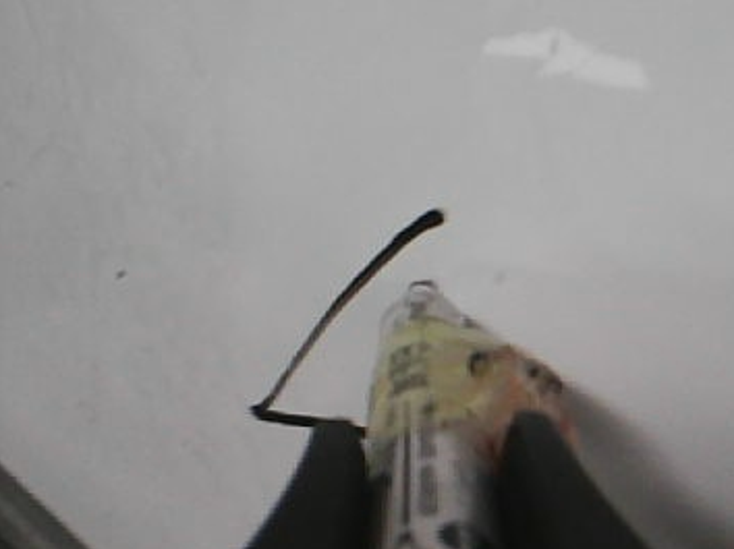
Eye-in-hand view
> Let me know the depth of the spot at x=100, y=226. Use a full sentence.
The spot at x=100, y=226 sits 11.5 inches from the camera.
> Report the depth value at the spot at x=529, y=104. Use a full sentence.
Relative to the camera, the spot at x=529, y=104 sits at a depth of 7.2 inches.
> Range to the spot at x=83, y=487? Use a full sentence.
From the viewpoint of this photo, the spot at x=83, y=487 is 12.2 inches away.
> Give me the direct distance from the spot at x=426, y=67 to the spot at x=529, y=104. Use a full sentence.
The spot at x=529, y=104 lies at a distance from the spot at x=426, y=67 of about 1.1 inches.
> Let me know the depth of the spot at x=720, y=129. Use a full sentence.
The spot at x=720, y=129 is at a depth of 6.2 inches.
